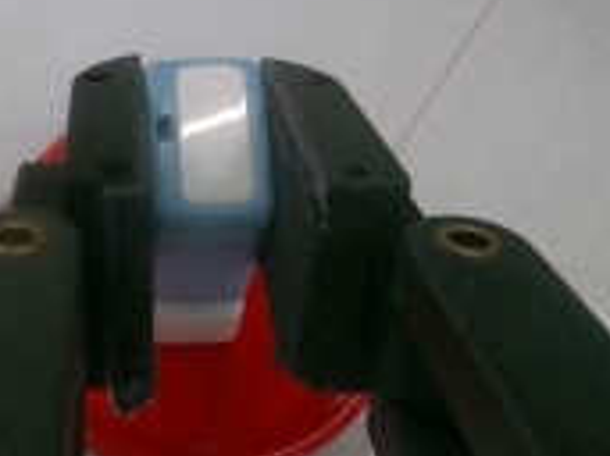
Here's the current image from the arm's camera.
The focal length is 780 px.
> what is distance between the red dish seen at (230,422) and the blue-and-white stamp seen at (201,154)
5.3 centimetres
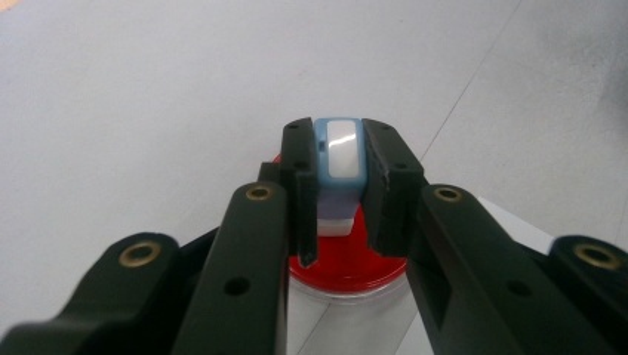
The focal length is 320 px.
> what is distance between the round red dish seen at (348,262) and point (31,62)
22.8 centimetres
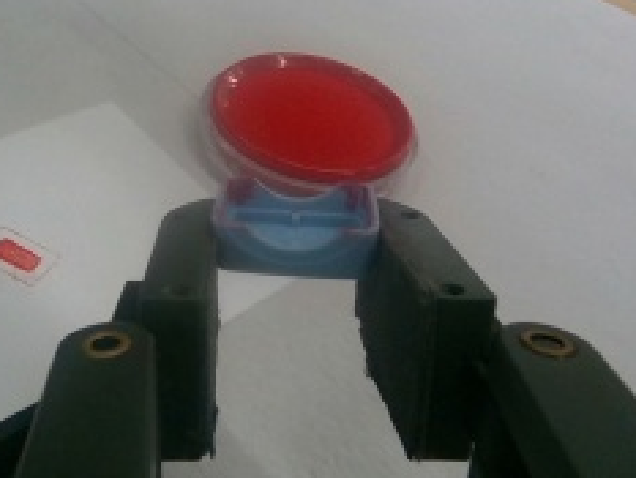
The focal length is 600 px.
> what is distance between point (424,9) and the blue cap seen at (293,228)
29.0 centimetres
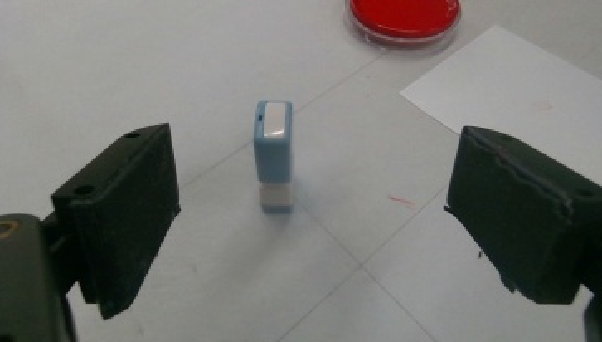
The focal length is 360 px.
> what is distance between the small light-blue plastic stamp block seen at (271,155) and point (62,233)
8.2 centimetres
